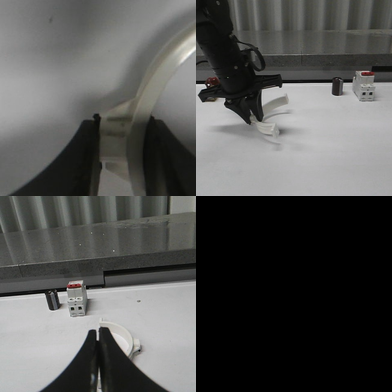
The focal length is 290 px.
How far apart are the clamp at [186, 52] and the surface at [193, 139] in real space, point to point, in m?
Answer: 0.057 m
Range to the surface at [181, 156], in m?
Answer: 0.090 m
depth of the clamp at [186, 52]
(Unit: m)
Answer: 0.113 m
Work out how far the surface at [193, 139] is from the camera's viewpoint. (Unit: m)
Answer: 0.152 m
